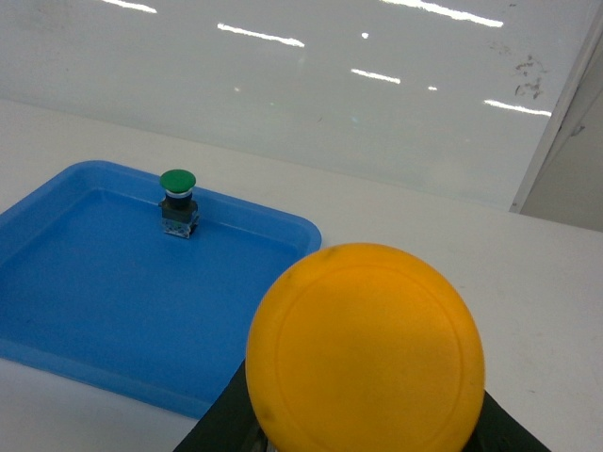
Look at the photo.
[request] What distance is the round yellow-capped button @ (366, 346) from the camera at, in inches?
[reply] Approx. 2.5in
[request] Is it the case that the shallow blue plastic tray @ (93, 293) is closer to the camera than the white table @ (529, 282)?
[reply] Yes
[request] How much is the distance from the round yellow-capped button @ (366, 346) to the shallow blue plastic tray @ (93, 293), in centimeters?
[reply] Approx. 37.1cm
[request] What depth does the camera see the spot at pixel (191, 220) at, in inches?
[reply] Approx. 16.8in
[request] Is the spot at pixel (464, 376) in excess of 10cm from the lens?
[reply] No
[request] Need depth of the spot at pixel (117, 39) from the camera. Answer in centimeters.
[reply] Approx. 57.7cm
